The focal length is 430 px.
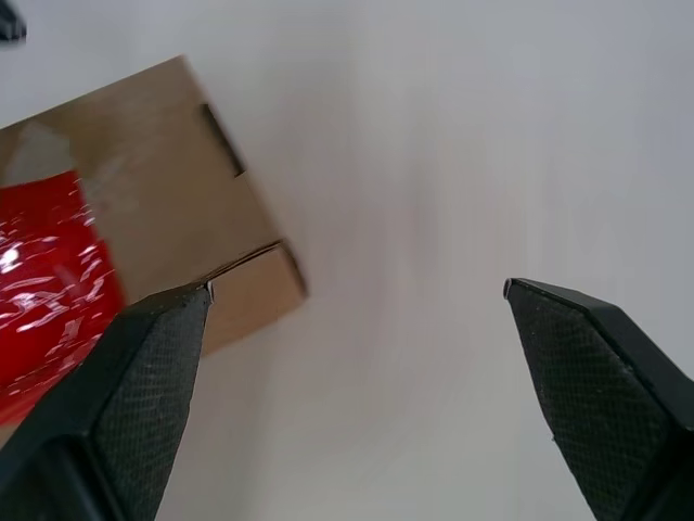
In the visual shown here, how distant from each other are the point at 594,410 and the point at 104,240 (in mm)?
135

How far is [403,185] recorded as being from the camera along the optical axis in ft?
0.66

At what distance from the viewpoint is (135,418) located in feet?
0.20

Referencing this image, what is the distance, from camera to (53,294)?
0.414ft

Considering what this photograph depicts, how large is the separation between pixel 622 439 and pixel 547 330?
0.03 m

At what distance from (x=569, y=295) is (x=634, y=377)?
23mm

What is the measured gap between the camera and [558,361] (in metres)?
0.08

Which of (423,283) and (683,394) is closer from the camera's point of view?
(683,394)

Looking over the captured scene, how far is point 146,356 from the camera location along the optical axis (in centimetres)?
6.6

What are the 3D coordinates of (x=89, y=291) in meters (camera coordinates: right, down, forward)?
(-0.075, 0.009, 0.127)

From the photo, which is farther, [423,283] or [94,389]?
[423,283]

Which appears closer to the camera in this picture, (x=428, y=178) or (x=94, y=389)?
(x=94, y=389)

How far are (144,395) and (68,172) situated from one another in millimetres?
111

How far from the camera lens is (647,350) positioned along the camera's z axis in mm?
65

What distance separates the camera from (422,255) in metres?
0.18

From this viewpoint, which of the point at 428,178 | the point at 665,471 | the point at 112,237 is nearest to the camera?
the point at 665,471

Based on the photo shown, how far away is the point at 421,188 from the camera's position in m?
0.20

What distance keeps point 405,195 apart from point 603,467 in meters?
0.15

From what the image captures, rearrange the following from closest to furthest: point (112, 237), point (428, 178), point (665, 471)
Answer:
1. point (665, 471)
2. point (112, 237)
3. point (428, 178)

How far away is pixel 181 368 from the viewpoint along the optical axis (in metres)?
0.08

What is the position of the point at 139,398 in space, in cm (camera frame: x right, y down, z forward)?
(-3.0, 2.1, 6.3)

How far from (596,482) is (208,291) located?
8.5cm

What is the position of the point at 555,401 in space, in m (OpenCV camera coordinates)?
(0.041, 0.027, 0.079)
